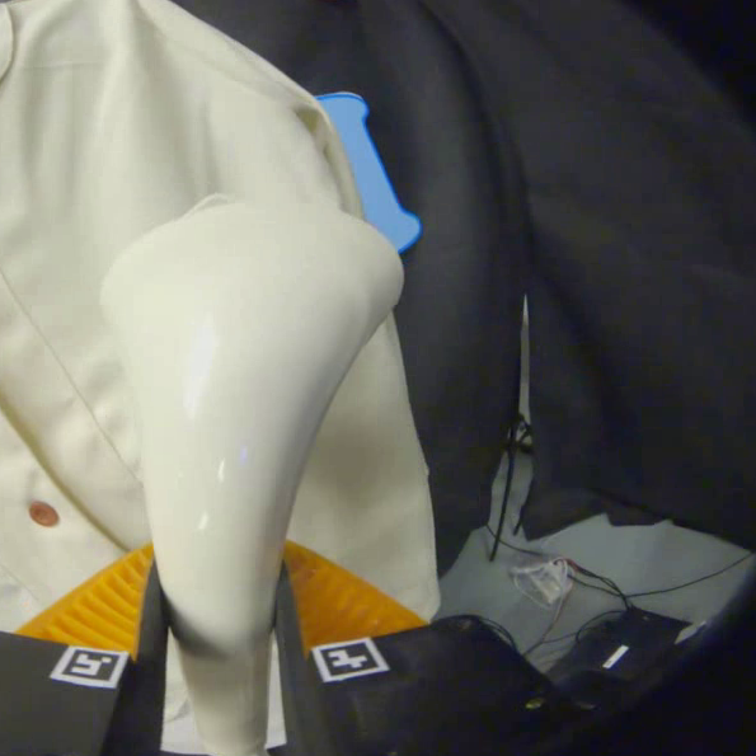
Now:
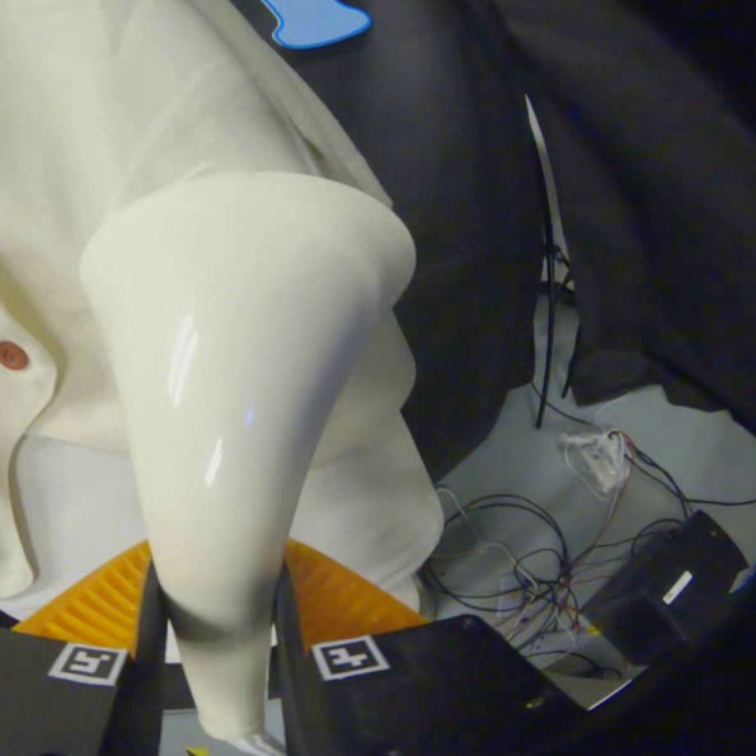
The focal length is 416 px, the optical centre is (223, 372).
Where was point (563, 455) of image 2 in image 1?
[513, 581]
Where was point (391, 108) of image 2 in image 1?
[416, 316]
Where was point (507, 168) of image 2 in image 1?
[495, 357]
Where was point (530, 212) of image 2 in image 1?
[506, 389]
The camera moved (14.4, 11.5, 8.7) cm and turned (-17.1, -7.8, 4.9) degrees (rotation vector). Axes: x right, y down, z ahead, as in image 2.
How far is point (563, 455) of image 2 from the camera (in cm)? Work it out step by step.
Match in image 1: (513, 581)
Lens distortion: too large to triangulate
Depth ≈ 77.4 cm
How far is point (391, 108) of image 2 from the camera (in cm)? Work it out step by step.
Match in image 1: (416, 316)
Lens distortion: too large to triangulate
Depth ≈ 43.8 cm
